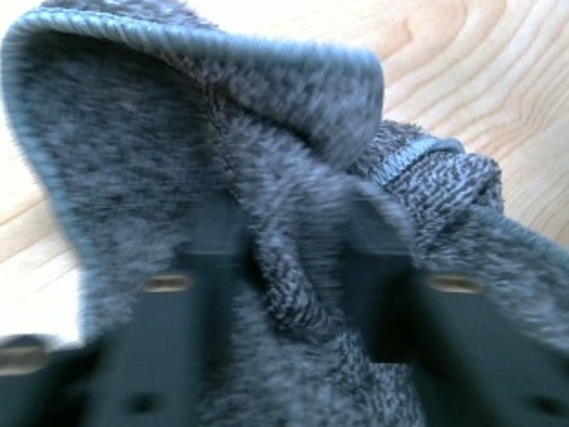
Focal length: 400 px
How far does the camera sit from the cloth at (x=159, y=134) (mm)? Leave out the unit.
=> 106
Let me know the depth of the point at (x=352, y=269). Measure in mm. Leave out the unit.
=> 87
I'm trying to tell which is farther from the camera, the point at (x=436, y=48) or the point at (x=10, y=229).
=> point at (x=436, y=48)
Find the distance between the point at (x=161, y=106) and the camera. Measure in mm. Leave out the unit.
=> 105
Straight-line distance, the cloth at (x=159, y=134) to the point at (x=10, y=229) (mm)? Leave out the unit.
=> 55
